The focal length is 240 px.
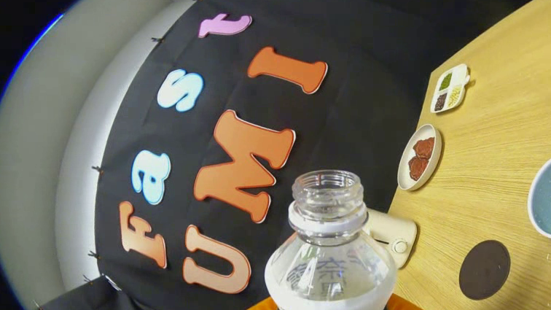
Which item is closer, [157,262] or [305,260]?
[305,260]

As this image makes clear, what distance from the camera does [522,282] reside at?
114 millimetres

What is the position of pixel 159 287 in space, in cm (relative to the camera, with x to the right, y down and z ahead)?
(-54.2, 59.4, 78.5)

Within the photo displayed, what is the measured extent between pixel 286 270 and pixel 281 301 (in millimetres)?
16

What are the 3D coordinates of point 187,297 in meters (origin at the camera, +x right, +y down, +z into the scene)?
(-0.400, 0.615, 0.757)

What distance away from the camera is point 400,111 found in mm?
725

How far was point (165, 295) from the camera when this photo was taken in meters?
0.775

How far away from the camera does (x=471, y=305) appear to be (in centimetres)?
16.9

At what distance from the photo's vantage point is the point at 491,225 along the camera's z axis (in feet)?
0.714

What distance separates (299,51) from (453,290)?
36.48 inches

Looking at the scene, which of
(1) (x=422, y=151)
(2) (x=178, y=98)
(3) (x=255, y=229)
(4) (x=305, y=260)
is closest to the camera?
(4) (x=305, y=260)

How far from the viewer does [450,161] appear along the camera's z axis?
400 mm

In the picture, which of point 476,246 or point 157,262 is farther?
point 157,262

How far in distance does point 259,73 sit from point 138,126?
1.838 feet

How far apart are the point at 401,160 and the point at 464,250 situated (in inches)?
16.76

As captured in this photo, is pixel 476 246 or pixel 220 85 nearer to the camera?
pixel 476 246

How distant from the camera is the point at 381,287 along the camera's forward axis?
7.5 centimetres

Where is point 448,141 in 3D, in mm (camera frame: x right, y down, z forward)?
(384, -53, 440)

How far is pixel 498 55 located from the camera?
315mm

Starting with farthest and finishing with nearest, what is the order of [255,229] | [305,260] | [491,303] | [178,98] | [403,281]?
[178,98], [255,229], [403,281], [491,303], [305,260]

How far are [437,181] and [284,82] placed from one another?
2.019 feet

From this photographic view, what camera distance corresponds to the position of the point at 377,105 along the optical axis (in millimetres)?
742

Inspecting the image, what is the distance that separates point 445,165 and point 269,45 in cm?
78.6
